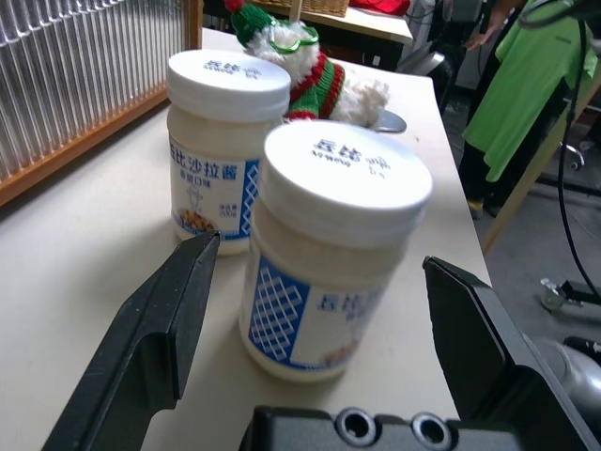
Tell me the distance from the camera to the surface at (10,92). Use cm. A rough figure will do. Don't use digits.
twenty-two centimetres
Tell me the distance from the camera to the surface at (443,365). Use cm. A rough figure will do. Don't use digits.
nine centimetres
Tell me the distance from the camera to the surface at (121,199). Use cm. A rough figure will do. Don't use digits.
twenty-seven centimetres
